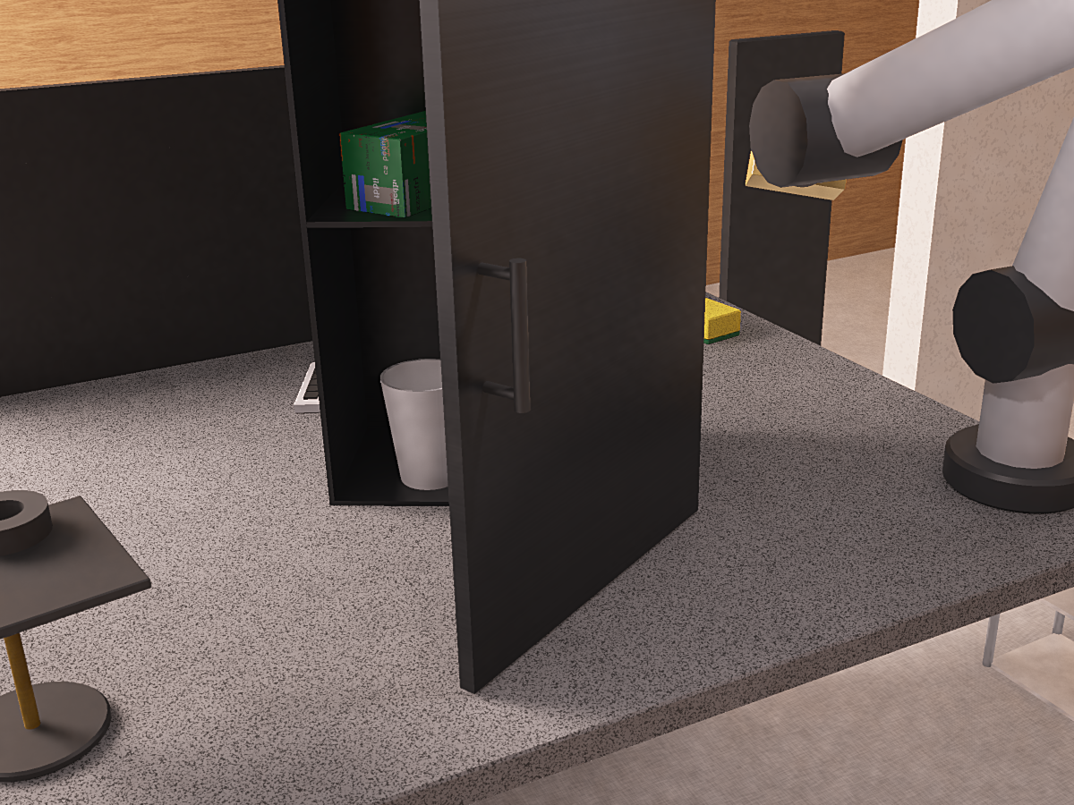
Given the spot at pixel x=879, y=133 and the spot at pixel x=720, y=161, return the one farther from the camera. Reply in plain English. The spot at pixel x=720, y=161 is further.
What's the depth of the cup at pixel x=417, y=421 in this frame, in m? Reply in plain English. The cup at pixel x=417, y=421 sits about 1.137 m away.
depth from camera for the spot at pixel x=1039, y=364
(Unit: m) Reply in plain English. Looks like 1.060 m.
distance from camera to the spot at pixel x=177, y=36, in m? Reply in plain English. The camera is 3.199 m from the spot at pixel x=177, y=36.
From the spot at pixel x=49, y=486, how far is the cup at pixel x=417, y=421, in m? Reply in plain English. Estimated: 0.396 m.
